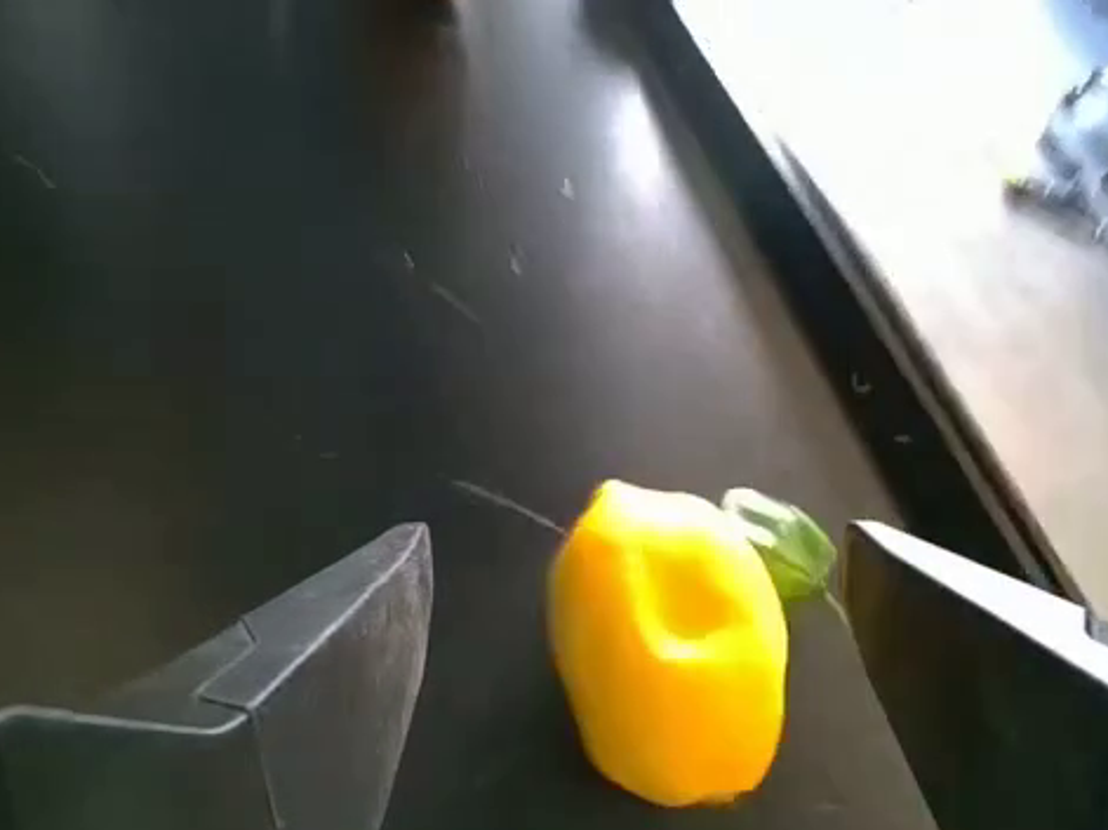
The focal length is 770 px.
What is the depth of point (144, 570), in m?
0.16
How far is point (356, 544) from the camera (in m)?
0.18
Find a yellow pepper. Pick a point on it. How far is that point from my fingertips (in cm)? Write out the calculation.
Where the fingertips would meet: at (652, 556), depth ≈ 10.9 cm
Yellow pepper: at (669, 636), depth ≈ 15.2 cm
Forward = object depth - fingertip depth = 15.2 - 10.9 = 4.3 cm
Right of the fingertips ≈ 0.7 cm
Down from the fingertips ≈ 2.3 cm
Distance = √(forward² + right² + down²) = √(4.3² + 0.7² + 2.3²) = 4.9 cm
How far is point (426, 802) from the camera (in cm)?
16.0
